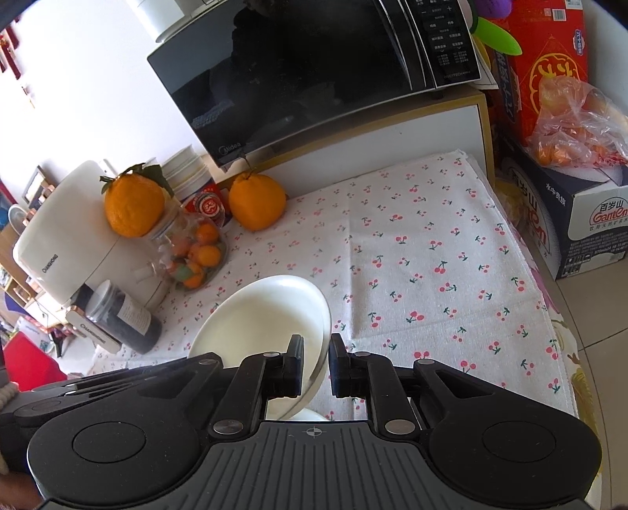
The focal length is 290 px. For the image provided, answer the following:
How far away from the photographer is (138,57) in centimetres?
48.0

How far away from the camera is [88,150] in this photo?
2.158 feet

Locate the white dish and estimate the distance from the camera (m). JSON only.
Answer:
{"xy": [314, 414], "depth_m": 0.243}

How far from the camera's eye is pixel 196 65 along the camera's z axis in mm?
323

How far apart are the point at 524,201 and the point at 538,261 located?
14.7 cm

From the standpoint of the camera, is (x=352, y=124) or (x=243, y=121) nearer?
(x=243, y=121)

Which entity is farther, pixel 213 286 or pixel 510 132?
pixel 510 132

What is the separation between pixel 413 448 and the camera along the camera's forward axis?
48mm

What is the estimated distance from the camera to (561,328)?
19.1 centimetres

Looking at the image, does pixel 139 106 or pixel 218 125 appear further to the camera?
pixel 139 106

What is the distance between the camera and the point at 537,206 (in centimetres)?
49.1

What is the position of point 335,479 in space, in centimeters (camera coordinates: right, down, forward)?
(0.4, 3.7, 4.2)

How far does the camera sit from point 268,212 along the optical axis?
457 millimetres

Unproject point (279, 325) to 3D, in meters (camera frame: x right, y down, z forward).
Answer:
(-0.023, 0.035, 0.186)

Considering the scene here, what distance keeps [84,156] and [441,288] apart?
1033 mm

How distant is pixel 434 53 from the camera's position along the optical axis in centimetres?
29.1

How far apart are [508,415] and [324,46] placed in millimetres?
428

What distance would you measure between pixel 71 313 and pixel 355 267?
435 millimetres
